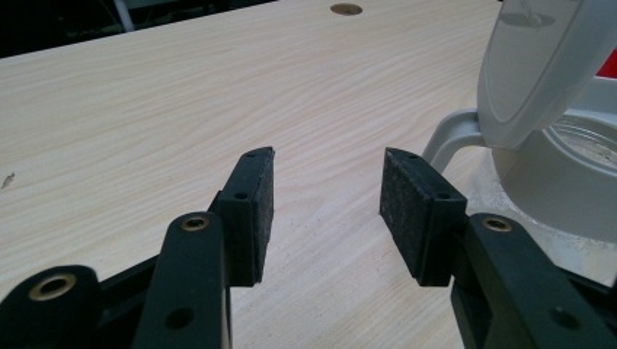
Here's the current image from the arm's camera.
the lid at (537, 66) depth (cm): 10
straight-line distance the spot at pixel (83, 60) to the lid at (537, 66) (cm): 43
true distance the spot at pixel (204, 35) to the spot at pixel (189, 128) (cm): 19
